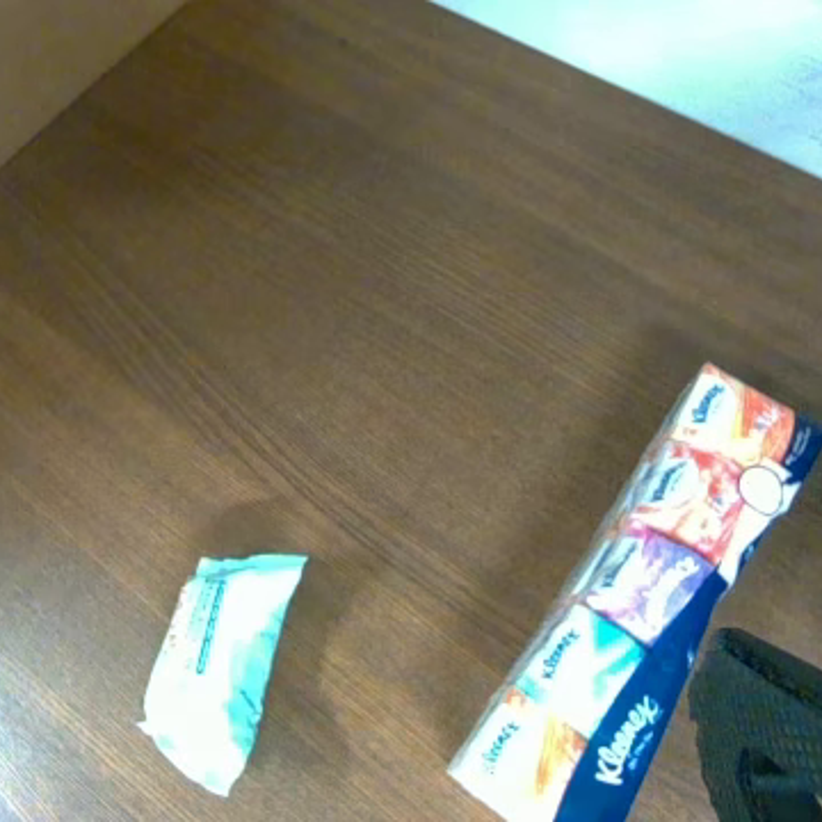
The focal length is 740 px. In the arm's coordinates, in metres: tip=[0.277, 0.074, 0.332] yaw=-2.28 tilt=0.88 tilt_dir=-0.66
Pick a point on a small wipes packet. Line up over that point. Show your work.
Small wipes packet: at (213, 663)
Spot straight below the gripper: (370, 732)
Gap right in the picture ≈ -0.080 m
Gap up in the picture ≈ 0.032 m
Picture right, in the arm's axes = (cos(yaw), sin(yaw)) = (cos(-2.28), sin(-2.28)) = (-0.651, -0.759)
Picture up, in the arm's axes = (-sin(yaw), cos(yaw)) = (0.759, -0.651)
Move = gap right × picture right + gap up × picture up = -0.080 × (-0.651, -0.759) + 0.032 × (0.759, -0.651) = (0.076, 0.040) m
New position = tip + move = (0.277, 0.074) + (0.076, 0.040) = (0.353, 0.114) m
Distance to move = √(0.076² + 0.040²) = 0.086 m
Lined up before the move (within 0.02 m)? 0.086 ≥ 0.02, so no
